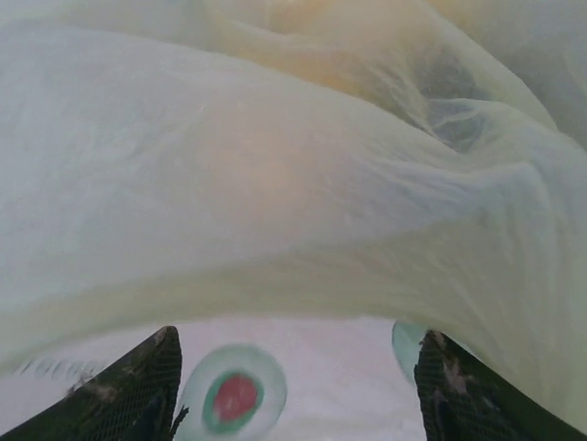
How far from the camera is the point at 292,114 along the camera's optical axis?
0.641 ft

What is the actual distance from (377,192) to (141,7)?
0.188 metres

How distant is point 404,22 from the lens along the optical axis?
0.183 metres

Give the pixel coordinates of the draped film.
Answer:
(300,180)

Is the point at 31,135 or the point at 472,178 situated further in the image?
the point at 31,135

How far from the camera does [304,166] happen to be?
0.192m

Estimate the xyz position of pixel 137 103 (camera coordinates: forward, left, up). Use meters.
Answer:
(0.231, 0.092, 0.069)

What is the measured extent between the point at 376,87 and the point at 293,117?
0.141 ft

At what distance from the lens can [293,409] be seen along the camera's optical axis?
0.199 metres

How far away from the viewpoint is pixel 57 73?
0.250 metres

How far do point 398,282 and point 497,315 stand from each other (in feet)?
0.140

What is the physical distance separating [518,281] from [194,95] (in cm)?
18.6

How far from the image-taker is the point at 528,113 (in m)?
0.163

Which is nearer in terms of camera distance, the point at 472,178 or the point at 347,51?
the point at 472,178

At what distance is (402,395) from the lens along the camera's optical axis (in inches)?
7.08

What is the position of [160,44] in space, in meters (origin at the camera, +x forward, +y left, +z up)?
(0.233, 0.079, 0.105)

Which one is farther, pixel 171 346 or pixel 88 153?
pixel 88 153

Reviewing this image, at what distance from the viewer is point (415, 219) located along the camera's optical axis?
175mm
